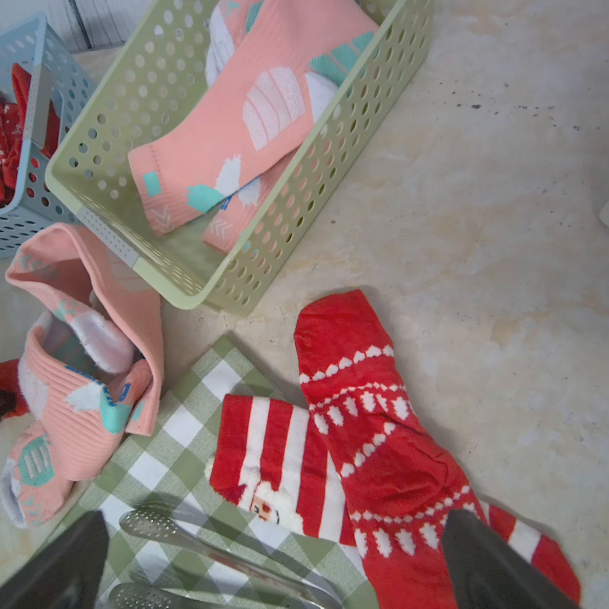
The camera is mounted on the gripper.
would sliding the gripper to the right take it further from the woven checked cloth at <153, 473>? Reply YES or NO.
YES
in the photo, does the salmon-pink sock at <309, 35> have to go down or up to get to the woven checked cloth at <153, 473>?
down
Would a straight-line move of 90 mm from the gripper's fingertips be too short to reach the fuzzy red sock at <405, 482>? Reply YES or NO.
YES
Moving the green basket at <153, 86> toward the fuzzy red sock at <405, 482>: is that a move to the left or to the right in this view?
right
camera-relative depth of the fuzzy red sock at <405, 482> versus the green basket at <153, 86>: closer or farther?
closer
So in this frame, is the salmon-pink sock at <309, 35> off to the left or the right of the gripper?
right
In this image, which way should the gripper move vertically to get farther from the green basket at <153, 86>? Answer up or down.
down
